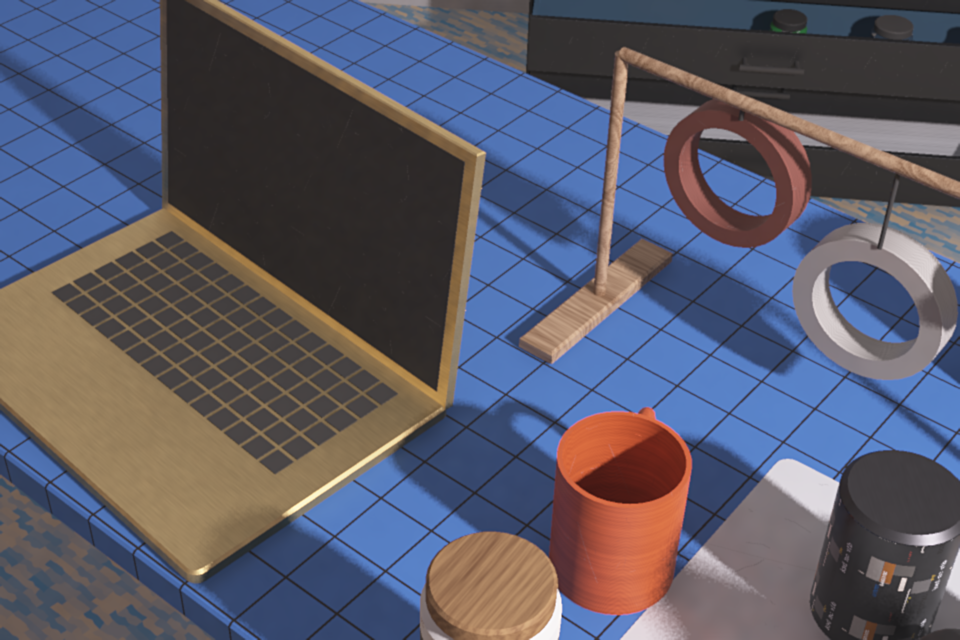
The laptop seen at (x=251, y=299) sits 110.5 cm from the camera.
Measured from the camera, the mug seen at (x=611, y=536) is 85.6 cm away.
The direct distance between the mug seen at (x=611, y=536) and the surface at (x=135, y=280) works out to 45.7 cm.
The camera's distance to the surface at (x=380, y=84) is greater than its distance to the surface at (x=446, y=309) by 38.7 cm.
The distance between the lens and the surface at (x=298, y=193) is 105.4 cm.
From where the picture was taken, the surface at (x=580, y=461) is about 91.3 cm away.
